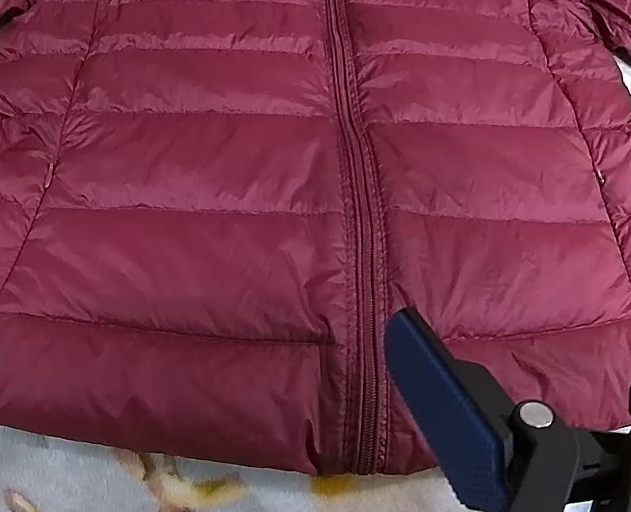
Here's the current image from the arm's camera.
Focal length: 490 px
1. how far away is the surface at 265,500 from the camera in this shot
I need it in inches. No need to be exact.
8 in
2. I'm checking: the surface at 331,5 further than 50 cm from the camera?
No
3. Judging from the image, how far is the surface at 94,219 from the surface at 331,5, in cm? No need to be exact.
24 cm
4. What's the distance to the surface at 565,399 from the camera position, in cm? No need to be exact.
22 cm
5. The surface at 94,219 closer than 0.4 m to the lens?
Yes
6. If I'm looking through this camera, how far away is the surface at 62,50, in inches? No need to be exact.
11 in
